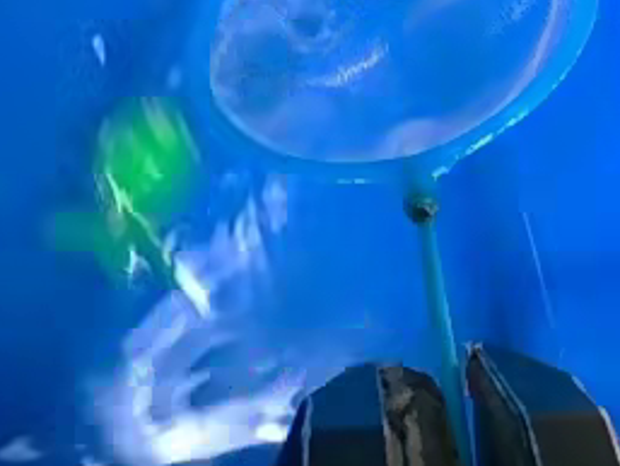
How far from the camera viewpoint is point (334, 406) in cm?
7.9

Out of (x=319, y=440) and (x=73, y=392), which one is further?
(x=73, y=392)

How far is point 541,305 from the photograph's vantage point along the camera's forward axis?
0.232m

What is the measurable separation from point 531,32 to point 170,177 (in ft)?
0.282

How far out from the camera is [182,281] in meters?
0.211

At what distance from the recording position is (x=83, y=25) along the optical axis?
211 mm

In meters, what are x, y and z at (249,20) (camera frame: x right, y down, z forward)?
(-0.011, -0.040, 0.182)

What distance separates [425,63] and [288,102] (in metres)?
0.026

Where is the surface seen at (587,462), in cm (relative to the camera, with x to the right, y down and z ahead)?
(2.1, 1.7, 6.8)

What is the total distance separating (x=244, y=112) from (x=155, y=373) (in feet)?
0.213

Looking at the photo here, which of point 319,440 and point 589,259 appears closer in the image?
point 319,440

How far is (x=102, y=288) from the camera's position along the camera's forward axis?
0.206m

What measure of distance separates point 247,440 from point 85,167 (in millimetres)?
69

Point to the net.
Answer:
(394, 18)

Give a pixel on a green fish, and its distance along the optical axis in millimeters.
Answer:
(148, 162), 211 millimeters

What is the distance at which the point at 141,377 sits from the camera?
0.206 metres

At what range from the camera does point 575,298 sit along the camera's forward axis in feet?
0.735

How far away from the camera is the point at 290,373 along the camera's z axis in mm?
216
